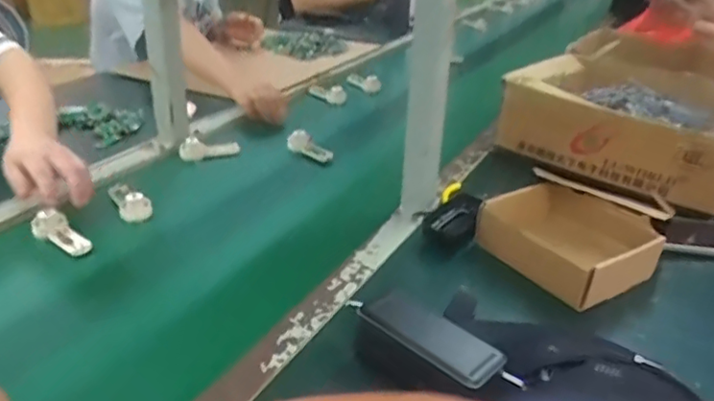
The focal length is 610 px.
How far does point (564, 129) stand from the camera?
0.96 meters

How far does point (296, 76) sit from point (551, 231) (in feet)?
2.86

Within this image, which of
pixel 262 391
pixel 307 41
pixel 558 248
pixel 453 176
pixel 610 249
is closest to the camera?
pixel 262 391

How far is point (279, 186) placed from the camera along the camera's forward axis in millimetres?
862

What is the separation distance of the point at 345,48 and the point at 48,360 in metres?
1.06

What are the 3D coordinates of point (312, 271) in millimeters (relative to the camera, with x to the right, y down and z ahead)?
(-52, 82, 715)

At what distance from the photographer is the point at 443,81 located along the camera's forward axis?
2.288 ft

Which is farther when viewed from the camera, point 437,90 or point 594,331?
point 437,90

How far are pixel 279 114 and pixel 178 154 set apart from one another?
0.638ft

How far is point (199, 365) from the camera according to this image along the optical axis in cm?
63.2

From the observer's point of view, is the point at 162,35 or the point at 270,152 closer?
the point at 162,35

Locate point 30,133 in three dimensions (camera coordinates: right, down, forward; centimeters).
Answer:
(-42.2, -8.6, 78.9)

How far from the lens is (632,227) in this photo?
28.28 inches

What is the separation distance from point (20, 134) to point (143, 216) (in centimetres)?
19.1

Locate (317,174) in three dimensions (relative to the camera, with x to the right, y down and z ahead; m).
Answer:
(-0.058, -0.038, 0.891)

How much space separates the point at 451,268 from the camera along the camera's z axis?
701 millimetres

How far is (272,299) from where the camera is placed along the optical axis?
68.3 centimetres

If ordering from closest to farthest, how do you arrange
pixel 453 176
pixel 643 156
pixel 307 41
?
pixel 643 156 < pixel 453 176 < pixel 307 41

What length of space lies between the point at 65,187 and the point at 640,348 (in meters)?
0.66

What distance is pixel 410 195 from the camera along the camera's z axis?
2.615 ft

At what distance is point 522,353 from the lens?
0.53 m

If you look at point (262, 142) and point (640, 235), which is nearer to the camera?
point (640, 235)

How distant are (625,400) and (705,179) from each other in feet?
1.51
